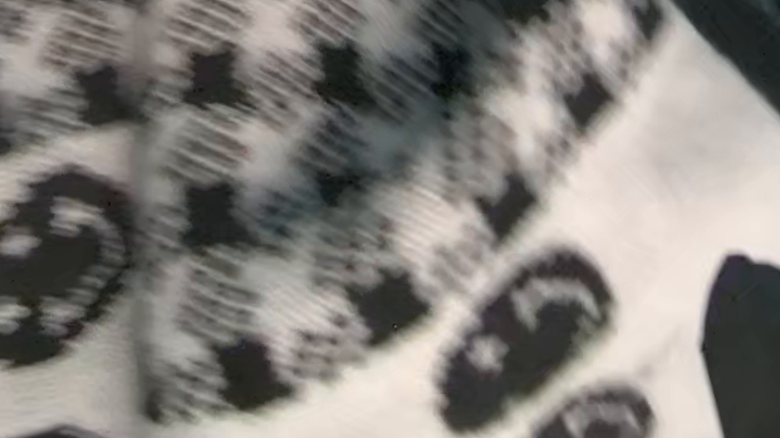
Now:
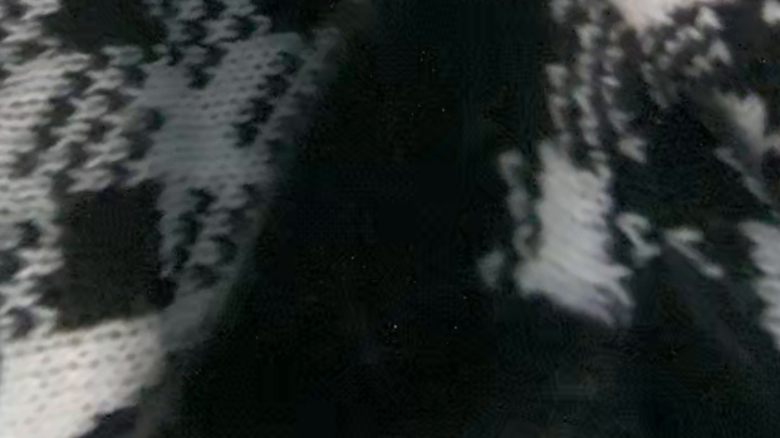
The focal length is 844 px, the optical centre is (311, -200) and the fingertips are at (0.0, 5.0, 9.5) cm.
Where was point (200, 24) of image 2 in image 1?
[7, 7]
